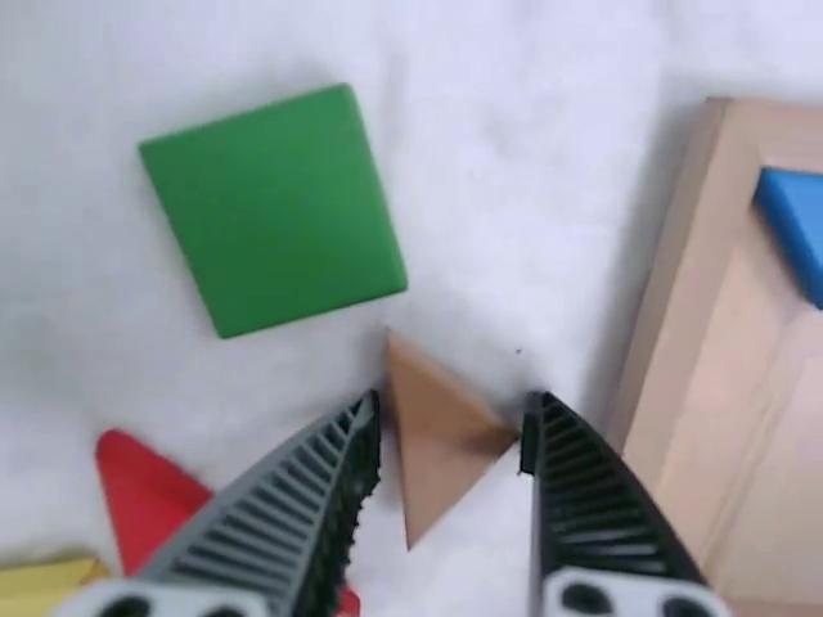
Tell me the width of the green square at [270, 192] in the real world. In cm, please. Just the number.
3

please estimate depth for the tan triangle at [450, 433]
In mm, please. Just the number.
110

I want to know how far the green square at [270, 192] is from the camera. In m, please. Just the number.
0.09

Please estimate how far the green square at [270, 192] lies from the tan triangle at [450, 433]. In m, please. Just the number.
0.05

